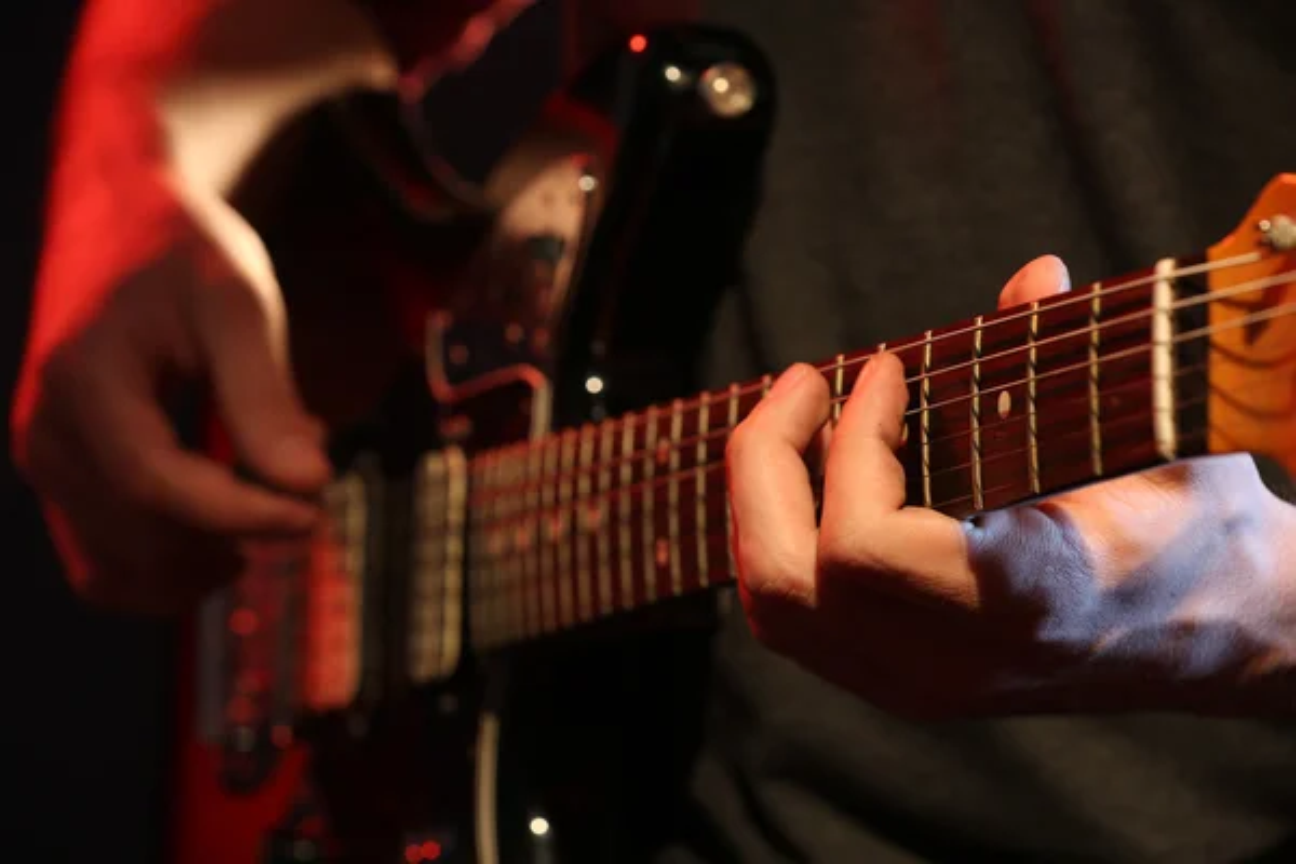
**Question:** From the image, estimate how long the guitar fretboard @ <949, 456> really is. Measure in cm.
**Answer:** 42.0 cm

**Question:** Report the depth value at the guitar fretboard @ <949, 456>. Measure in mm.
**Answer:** 1139 mm

